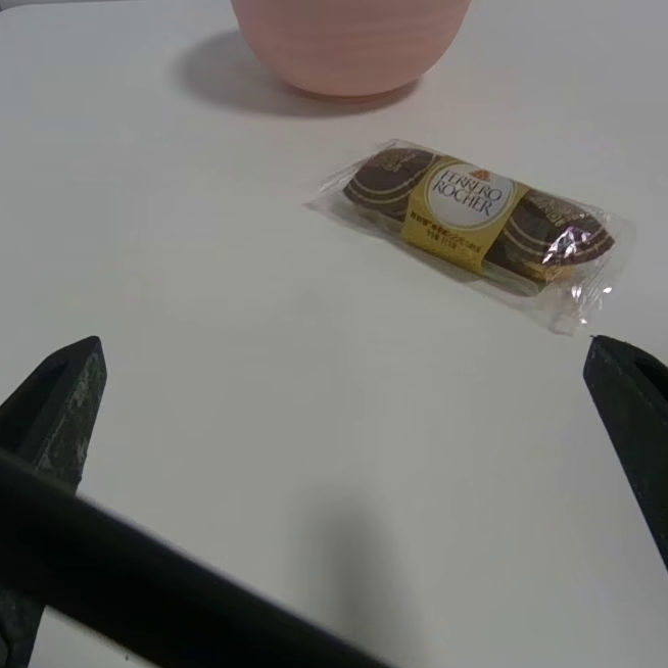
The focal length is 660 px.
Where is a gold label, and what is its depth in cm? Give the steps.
Location: (463, 200)
Edge pixels: (438, 257), (480, 168)
Span in the image = sqrt((480 - 438)^2 + (257 - 168)^2) = 98 px
Actual span ≈ 4.0 cm
Depth = focal length * actual span / span in the image = 660 * 4.0 / 98 = 26.9 cm
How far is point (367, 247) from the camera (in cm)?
29.7
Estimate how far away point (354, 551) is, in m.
0.20
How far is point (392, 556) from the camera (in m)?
0.19
